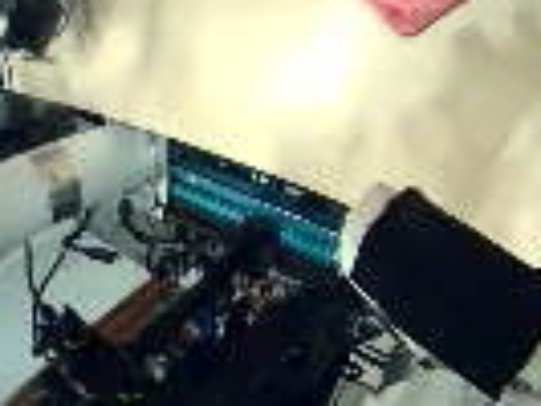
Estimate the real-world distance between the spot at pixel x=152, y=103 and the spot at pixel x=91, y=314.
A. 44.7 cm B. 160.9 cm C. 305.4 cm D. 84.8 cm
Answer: B
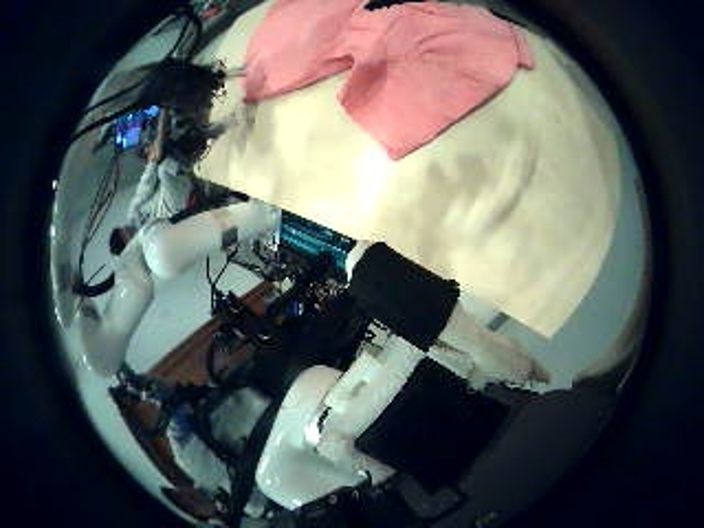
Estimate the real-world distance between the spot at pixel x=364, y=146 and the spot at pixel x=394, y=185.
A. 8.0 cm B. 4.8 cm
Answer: A
